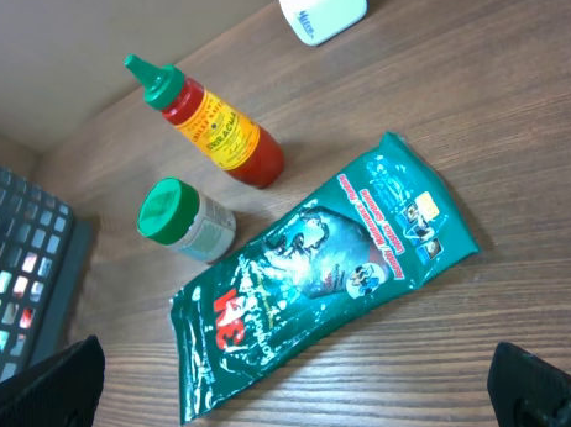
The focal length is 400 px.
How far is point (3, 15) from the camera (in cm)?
66.2
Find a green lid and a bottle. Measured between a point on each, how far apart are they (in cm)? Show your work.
Green lid: pixel (169, 207), depth ≈ 38.1 cm
Bottle: pixel (241, 147), depth ≈ 39.1 cm
Gap in the image plane ≈ 8.9 cm
Depth gap = 39.1 - 38.1 = 1.0 cm
Straight-line distance = sqrt(gap in the image plane^2 + depth gap^2) = sqrt(8.9^2 + 1.0^2) = 9.0 cm
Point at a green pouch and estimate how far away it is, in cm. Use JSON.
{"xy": [372, 235], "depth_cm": 32.1}
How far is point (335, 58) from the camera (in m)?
0.467
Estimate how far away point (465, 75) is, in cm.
35.1
